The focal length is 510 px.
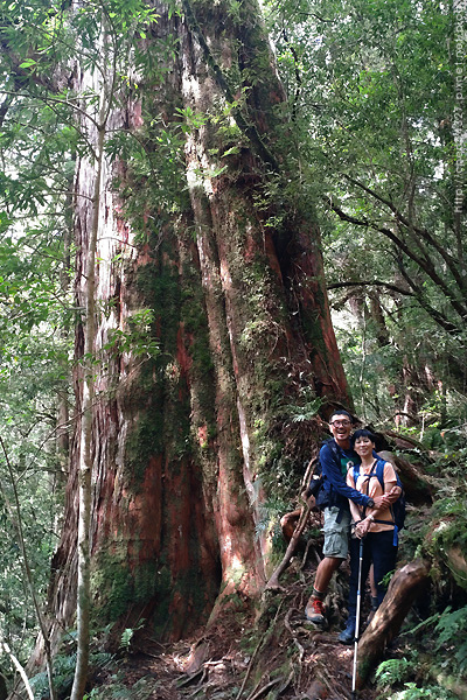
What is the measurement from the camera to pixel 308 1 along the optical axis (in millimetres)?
9188

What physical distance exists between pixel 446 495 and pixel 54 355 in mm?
4078

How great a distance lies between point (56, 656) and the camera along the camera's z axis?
5070 mm

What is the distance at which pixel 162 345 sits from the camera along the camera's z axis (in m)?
6.60

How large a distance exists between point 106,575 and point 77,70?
8.20m

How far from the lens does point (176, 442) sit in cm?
616

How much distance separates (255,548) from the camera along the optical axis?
205 inches

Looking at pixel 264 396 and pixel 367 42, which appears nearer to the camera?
pixel 264 396

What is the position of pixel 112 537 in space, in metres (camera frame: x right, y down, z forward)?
(-1.32, 2.05, 5.64)

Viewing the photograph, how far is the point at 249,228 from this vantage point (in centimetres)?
650

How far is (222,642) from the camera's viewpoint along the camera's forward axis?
186 inches

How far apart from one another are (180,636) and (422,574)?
3.13 m

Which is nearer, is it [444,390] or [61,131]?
[61,131]

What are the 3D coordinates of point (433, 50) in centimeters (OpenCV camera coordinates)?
(325, -486, 835)

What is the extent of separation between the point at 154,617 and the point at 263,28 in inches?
333

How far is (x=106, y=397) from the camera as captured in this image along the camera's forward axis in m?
6.18

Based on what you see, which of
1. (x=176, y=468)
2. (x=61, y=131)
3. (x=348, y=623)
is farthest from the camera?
(x=176, y=468)

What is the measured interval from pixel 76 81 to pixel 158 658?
8.92m

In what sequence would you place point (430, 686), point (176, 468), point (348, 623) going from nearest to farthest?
point (430, 686), point (348, 623), point (176, 468)

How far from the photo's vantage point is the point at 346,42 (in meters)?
8.67

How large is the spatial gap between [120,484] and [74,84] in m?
7.31

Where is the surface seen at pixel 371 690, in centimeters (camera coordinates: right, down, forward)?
(85, 210, 317)

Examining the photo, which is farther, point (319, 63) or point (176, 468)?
point (319, 63)
